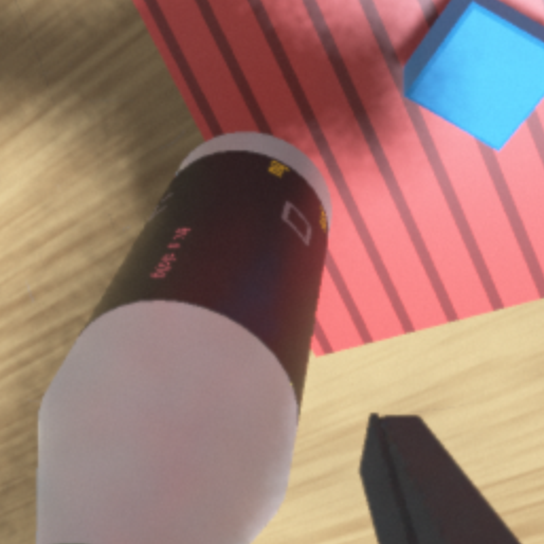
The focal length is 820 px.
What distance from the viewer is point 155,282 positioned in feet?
0.575

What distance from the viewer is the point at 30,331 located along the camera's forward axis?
304 mm

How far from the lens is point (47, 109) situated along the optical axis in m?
0.256

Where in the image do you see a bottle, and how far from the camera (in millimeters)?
(164, 445), 143 millimeters

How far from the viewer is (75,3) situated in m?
0.236

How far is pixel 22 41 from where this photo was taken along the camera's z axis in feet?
0.803

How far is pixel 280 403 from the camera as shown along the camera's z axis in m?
0.165

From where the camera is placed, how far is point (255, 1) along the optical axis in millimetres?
230

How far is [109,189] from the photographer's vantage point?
268mm

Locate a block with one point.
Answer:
[485,66]
